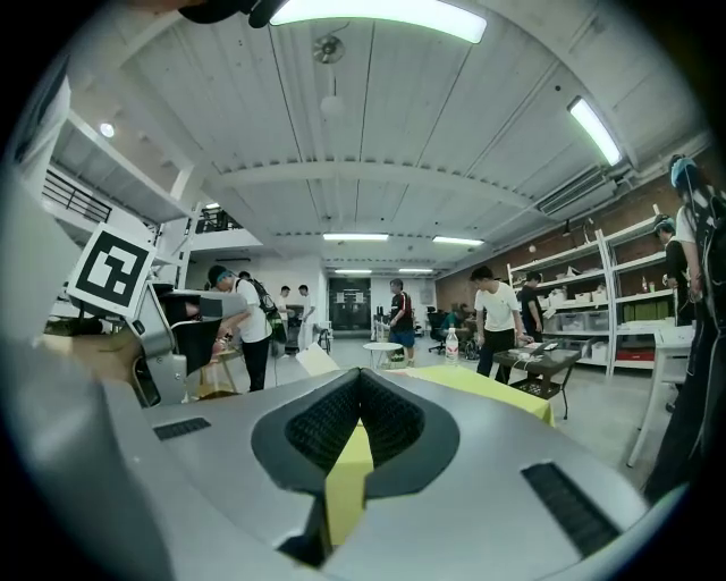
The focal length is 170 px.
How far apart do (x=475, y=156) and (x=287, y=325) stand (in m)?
4.879

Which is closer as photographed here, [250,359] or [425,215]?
[250,359]

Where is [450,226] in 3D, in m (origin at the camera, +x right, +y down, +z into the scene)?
(1.901, -1.303, 3.357)

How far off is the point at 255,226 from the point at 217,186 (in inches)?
49.15

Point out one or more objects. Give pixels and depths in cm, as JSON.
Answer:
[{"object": "cloth", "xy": [499, 389], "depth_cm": 50.8}]

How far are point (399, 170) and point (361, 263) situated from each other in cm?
375.0

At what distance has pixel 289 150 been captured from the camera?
1.608 m

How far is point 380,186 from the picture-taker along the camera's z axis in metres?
2.331

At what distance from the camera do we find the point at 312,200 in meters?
2.591

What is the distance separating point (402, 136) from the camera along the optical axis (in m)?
1.485

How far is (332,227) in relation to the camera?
351.8cm

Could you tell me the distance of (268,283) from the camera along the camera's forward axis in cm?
466.4

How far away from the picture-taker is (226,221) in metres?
4.029

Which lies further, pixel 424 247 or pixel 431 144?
pixel 424 247

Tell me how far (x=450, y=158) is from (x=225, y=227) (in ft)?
18.258

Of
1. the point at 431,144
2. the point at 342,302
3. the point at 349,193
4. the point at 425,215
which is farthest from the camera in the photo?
the point at 342,302

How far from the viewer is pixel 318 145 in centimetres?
158.1

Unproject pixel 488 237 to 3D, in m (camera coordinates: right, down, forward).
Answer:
(3.185, -1.243, 3.702)
